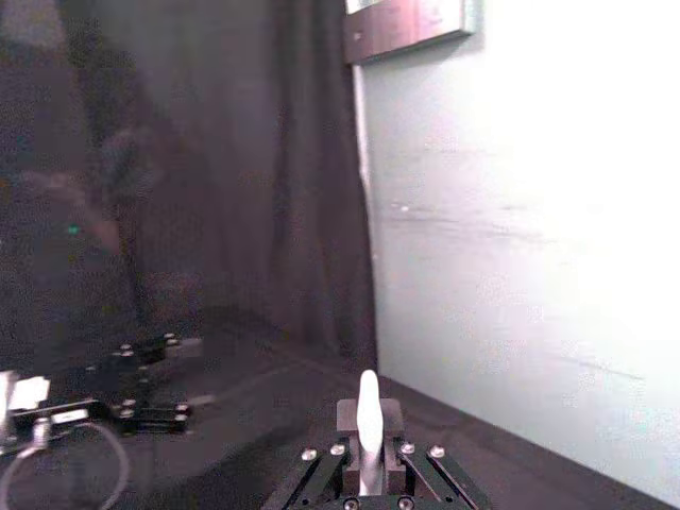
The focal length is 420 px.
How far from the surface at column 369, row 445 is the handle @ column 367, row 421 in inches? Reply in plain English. The direct distance between the handle @ column 367, row 421 and the surface at column 369, row 445 works out to 0.3 in.
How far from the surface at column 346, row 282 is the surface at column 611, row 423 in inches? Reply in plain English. The direct distance between the surface at column 611, row 423 and the surface at column 346, row 282 works out to 21.0 in.
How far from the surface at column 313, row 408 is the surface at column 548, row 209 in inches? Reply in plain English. The direct distance between the surface at column 548, row 209 and the surface at column 313, row 408 works out to 18.2 in.
